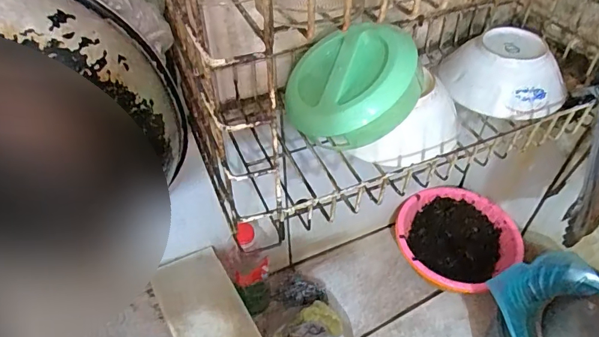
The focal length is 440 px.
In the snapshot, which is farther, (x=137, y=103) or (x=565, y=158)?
(x=565, y=158)

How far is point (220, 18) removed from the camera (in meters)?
0.47

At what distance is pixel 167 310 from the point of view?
62.6 centimetres

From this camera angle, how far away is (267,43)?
25.8cm

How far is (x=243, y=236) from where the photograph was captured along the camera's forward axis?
630 mm

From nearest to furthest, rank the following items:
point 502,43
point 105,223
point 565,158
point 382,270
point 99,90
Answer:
point 99,90, point 105,223, point 502,43, point 565,158, point 382,270

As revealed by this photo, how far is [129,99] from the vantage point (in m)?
0.34

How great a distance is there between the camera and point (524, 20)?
0.64m

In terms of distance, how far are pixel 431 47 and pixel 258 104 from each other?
0.27 metres

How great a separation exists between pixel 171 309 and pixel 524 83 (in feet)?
1.79

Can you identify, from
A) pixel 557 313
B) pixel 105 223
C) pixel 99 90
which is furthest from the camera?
pixel 557 313

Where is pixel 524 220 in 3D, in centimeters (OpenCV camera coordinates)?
(40.5, 9.4, 78.7)

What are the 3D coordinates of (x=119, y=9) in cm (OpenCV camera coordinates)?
(-13.5, -11.9, 33.0)

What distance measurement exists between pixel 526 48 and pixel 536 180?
320mm

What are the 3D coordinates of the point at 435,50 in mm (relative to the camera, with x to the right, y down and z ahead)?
(192, -166, 618)

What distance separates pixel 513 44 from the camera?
52.7cm

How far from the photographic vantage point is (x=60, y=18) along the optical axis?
11.72 inches

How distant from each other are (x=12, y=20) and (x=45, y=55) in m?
0.03

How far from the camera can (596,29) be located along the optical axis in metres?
0.58

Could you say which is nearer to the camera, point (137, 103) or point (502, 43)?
point (137, 103)

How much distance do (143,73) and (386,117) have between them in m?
0.23

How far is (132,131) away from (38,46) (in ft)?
0.30

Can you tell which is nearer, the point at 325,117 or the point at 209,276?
the point at 325,117
